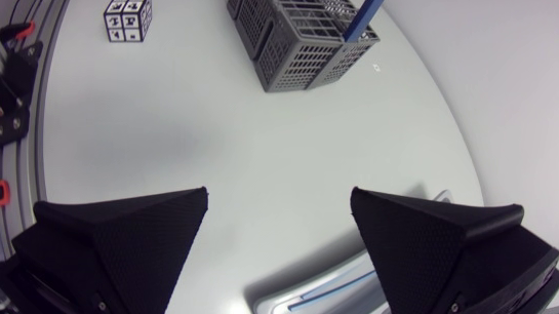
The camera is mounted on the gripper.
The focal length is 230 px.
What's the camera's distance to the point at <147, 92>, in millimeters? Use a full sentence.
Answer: From where the picture was taken, the point at <147, 92> is about 262mm away.
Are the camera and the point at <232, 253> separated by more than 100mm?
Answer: yes
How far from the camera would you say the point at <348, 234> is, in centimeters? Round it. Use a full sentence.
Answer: The z-distance from the camera to the point at <348, 234> is 30cm.
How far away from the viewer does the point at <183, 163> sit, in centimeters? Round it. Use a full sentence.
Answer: The camera is separated from the point at <183, 163> by 26cm.
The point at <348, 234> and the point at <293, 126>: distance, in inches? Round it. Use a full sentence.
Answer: The real-world distance between the point at <348, 234> and the point at <293, 126> is approximately 7in.
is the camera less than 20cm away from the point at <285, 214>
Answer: no
